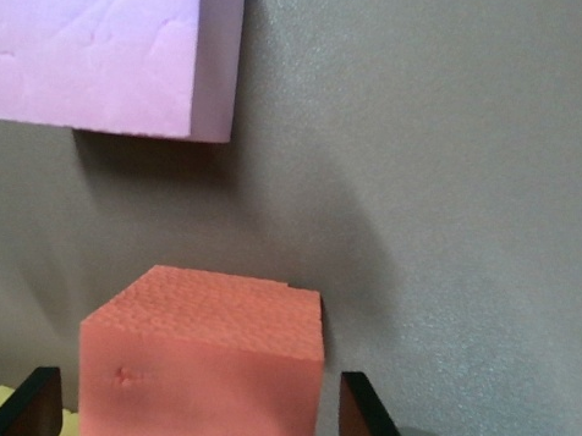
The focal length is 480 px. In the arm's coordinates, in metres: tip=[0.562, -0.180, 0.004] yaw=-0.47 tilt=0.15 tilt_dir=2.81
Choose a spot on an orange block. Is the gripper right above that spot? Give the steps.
Orange block: pixel (196, 388)
Going straight down, the gripper lands at: (201, 395)
Error right in the picture ≈ 0.010 m
Error up in the picture ≈ 0.027 m
Picture right, in the arm's axes = (cos(yaw), sin(yaw)) = (cos(-0.47), sin(-0.47)) = (0.892, -0.453)
Picture up, in the arm's axes = (-sin(yaw), cos(yaw)) = (0.453, 0.892)
Move = error right × picture right + error up × picture up = 0.010 × (0.892, -0.453) + 0.027 × (0.453, 0.892) = (0.021, 0.020) m
Target = tip + move = (0.562, -0.180) + (0.021, 0.020) = (0.583, -0.160) m
Distance to move = √(0.021² + 0.020²) = 0.029 m
Lined up (within 0.02 m)? 0.029 ≥ 0.02, so no
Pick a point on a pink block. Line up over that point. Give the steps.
Pink block: pixel (87, 21)
Going straight down, the gripper lands at: (201, 395)
Error right in the picture ≈ -0.012 m
Error up in the picture ≈ 0.113 m
Picture right, in the arm's axes = (cos(yaw), sin(yaw)) = (cos(-0.47), sin(-0.47)) = (0.892, -0.453)
Picture up, in the arm's axes = (-sin(yaw), cos(yaw)) = (0.453, 0.892)
Move = error right × picture right + error up × picture up = -0.012 × (0.892, -0.453) + 0.113 × (0.453, 0.892) = (0.040, 0.106) m
Target = tip + move = (0.562, -0.180) + (0.040, 0.106) = (0.602, -0.074) m
Distance to move = √(0.040² + 0.106²) = 0.113 m
Lined up before moving (within 0.02 m)? 0.113 ≥ 0.02, so no
